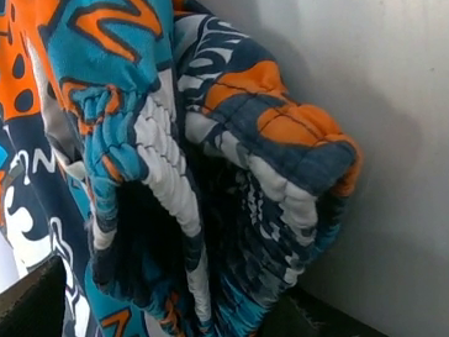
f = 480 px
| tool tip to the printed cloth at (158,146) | 0.06 m |
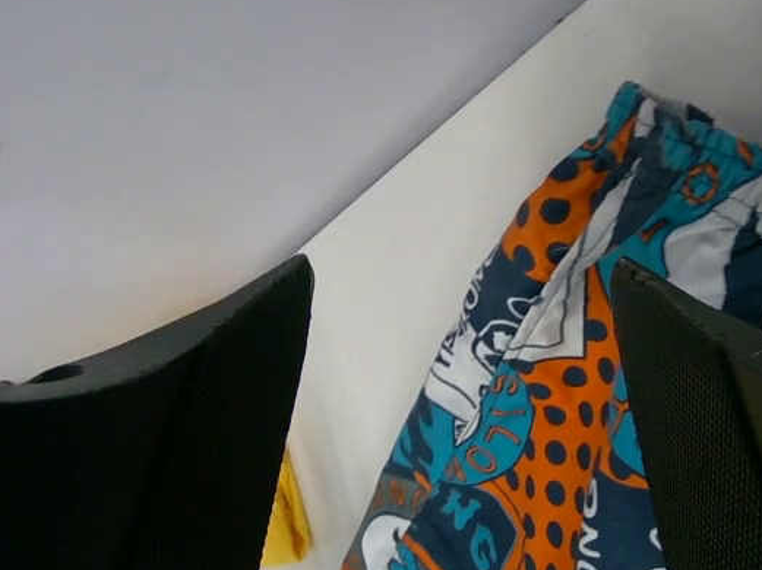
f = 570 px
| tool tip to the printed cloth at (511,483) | 0.20 m |
